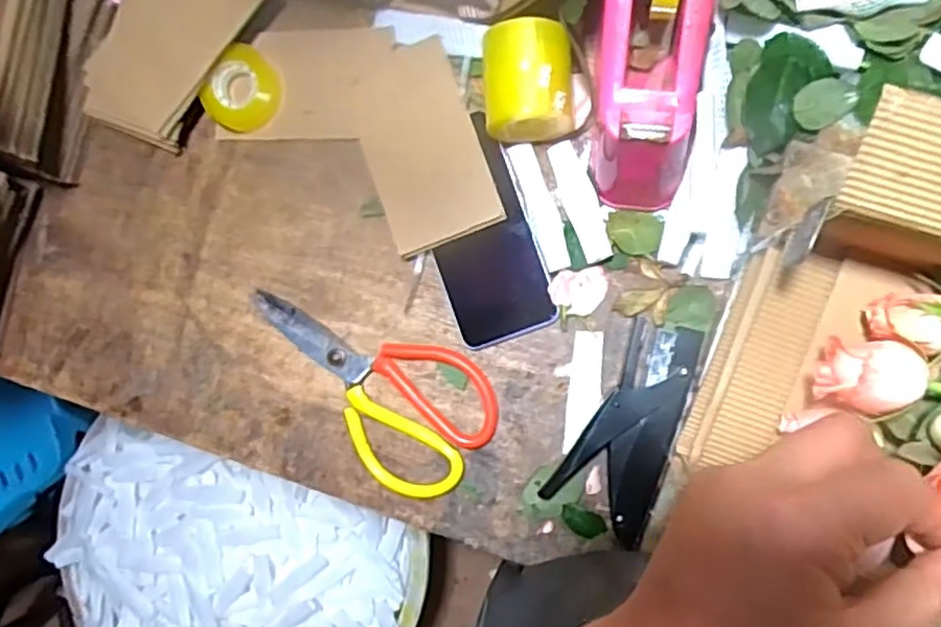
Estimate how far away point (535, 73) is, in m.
0.45
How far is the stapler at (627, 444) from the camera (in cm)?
48.2
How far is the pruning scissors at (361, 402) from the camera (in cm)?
51.0
